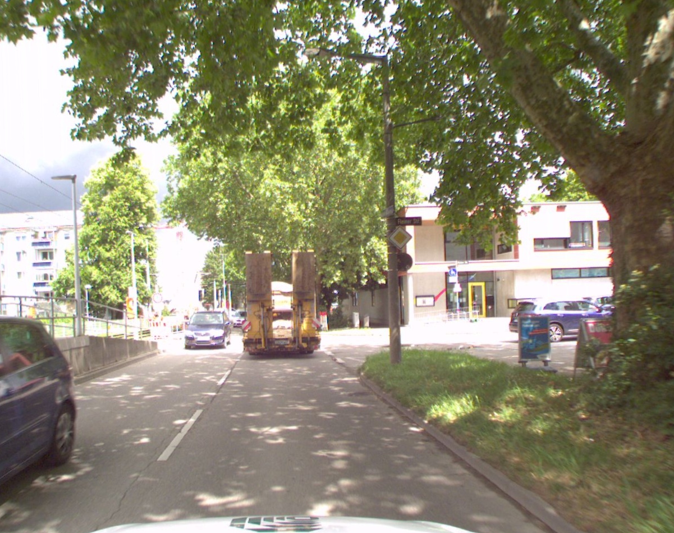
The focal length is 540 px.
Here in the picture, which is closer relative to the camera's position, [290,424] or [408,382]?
[290,424]

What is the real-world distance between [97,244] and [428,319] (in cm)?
3593

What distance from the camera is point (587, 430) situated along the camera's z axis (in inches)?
219

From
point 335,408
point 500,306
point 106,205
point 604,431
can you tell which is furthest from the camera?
point 106,205

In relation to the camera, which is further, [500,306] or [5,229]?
[5,229]

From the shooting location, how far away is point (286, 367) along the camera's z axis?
49.0ft

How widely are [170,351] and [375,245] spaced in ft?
55.0

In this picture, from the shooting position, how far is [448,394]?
774 cm

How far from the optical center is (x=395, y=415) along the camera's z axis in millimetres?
7888

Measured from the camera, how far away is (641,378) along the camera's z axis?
5942 millimetres

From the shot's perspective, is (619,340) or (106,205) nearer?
(619,340)

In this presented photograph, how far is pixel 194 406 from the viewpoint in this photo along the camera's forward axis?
8543 millimetres

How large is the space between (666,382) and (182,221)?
3867 centimetres

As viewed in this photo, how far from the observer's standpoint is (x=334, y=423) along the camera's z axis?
7.36 metres

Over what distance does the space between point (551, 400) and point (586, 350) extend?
70 centimetres

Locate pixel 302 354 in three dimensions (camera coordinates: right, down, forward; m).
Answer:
(-1.35, 3.08, 19.08)

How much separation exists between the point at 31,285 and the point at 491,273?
201 ft

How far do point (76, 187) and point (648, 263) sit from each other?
12.1 meters

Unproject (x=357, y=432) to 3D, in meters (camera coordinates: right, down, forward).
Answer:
(0.21, 2.03, 6.72)

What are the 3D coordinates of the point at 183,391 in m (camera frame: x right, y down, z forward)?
(-3.08, 2.40, 10.23)

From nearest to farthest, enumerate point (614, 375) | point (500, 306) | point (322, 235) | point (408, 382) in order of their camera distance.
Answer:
1. point (614, 375)
2. point (408, 382)
3. point (322, 235)
4. point (500, 306)

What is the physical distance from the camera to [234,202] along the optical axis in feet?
127

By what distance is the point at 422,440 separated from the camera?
636 centimetres
